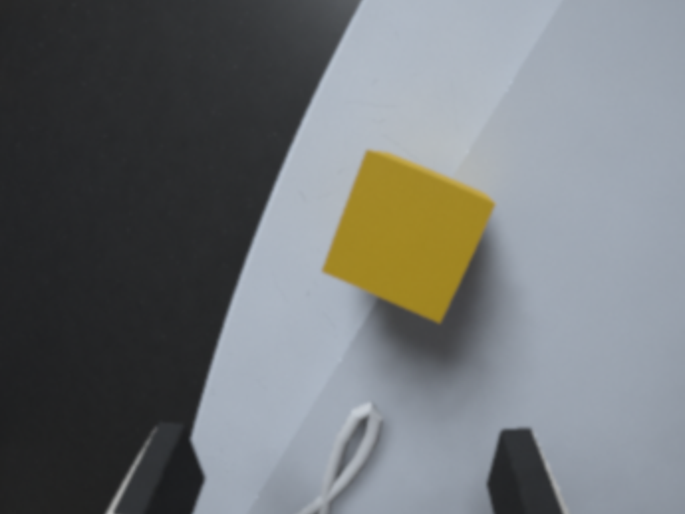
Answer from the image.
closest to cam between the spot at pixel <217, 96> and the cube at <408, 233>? The cube at <408, 233>
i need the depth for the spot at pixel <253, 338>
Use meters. 0.160 m
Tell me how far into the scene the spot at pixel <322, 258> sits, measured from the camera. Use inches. 5.7 in
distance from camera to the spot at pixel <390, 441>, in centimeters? 15.3 cm
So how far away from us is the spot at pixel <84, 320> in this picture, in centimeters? 124.2 cm
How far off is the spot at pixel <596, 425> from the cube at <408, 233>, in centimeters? 10.7 cm
